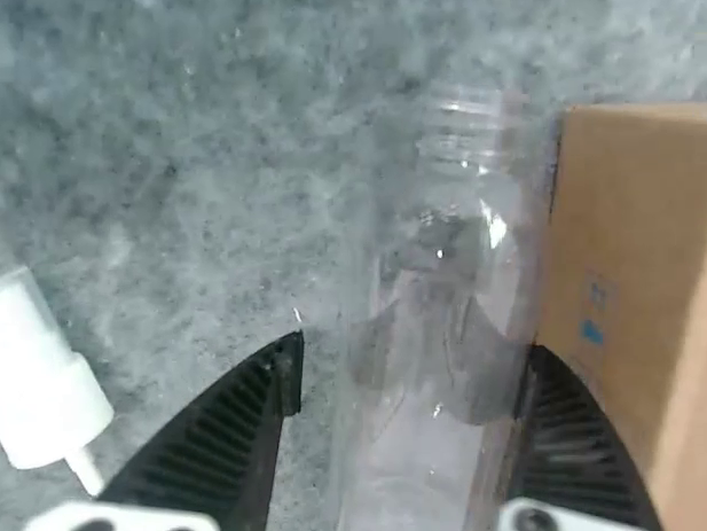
In the actual world, the box at pixel [623, 281] is how far from the surface at [210, 487], in millimetres?
98
how far the surface at [587, 84] from the capless bottle at pixel [440, 315]
Report lengths in millimetres.
76
Report the depth value at the capless bottle at pixel [440, 315]. Report lengths in millimetres.
136
How far does the camera sit from the box at pixel [623, 281], in millimetres?
120
